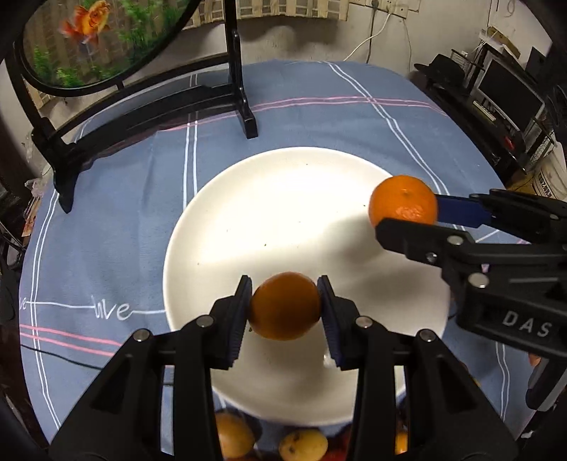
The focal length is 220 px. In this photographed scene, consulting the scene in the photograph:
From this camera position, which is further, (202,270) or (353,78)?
(353,78)

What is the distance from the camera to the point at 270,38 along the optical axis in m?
0.660

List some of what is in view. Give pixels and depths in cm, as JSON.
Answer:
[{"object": "white plate", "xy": [283, 198], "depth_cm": 22.0}, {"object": "blue tablecloth", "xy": [106, 231], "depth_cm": 20.4}]

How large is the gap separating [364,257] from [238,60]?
0.295m

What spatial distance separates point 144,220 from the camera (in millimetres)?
212

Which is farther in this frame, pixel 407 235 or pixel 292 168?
pixel 292 168

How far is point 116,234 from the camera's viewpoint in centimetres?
20.2

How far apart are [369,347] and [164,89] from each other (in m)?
0.540

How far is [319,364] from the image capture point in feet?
0.490

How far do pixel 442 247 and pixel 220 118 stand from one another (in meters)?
0.340

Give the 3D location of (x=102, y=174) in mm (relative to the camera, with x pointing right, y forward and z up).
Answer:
(-287, 250, 80)

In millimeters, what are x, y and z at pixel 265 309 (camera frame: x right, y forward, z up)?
(-8, 94, -39)

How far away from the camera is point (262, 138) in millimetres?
285

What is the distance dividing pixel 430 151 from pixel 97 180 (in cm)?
52.0

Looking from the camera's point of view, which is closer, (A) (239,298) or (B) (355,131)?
(A) (239,298)

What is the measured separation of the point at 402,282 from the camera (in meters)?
0.181

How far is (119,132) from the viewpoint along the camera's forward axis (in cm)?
25.0

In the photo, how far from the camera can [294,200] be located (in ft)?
0.722
